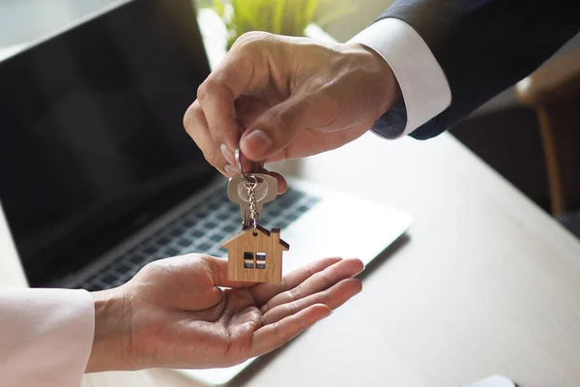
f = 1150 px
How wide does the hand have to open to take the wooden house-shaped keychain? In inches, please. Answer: 1.6
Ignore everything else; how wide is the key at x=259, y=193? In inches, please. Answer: 1.1
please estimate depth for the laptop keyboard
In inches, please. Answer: 37.5
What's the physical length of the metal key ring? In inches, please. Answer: 1.0
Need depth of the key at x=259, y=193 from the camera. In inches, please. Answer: 29.6
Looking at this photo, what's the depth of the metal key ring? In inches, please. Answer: 28.8
